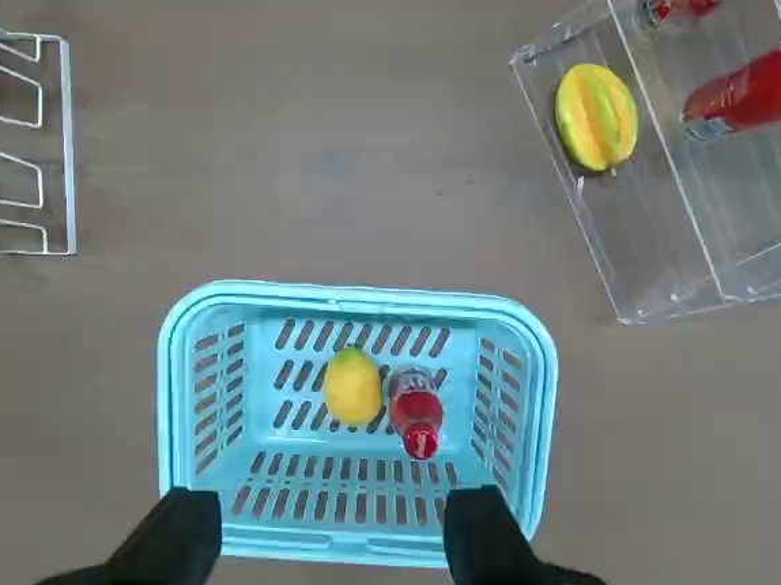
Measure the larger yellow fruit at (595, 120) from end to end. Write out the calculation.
Physical size ≈ 10.1 cm
Opposite edges: (595, 64), (595, 172)
Apparent size = 172 - 64 = 108 px
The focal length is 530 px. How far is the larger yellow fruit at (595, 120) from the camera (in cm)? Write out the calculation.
Depth = focal length · physical size / apparent size = 530 · 10.1 / 108 = 49.6 cm
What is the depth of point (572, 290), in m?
0.588
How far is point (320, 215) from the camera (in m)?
0.580
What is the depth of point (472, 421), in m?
0.595
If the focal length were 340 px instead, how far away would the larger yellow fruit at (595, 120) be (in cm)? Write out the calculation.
Depth = focal length · physical size / apparent size = 340 · 10.1 / 108 = 31.8 cm
